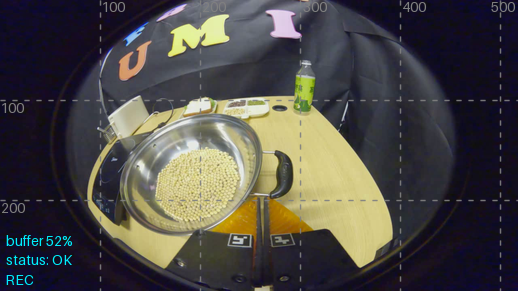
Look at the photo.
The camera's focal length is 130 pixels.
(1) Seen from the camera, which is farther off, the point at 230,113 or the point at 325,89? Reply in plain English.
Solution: The point at 325,89 is the more distant one.
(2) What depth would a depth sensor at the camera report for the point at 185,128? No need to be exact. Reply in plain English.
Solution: 11 in or so.
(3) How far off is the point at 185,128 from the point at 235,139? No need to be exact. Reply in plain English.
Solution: That's roughly 5 in.
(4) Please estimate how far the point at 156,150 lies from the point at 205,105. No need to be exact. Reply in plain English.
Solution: Best guess: 11 in.
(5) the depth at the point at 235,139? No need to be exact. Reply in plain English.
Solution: Maybe 10 in.
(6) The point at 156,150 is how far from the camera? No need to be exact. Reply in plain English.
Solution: It's roughly 9 in from the lens.
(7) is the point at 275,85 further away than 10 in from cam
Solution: yes
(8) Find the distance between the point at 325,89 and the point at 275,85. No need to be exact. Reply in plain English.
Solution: About 12 in apart.
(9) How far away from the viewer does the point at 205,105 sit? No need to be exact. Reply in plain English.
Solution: Approximately 18 in.
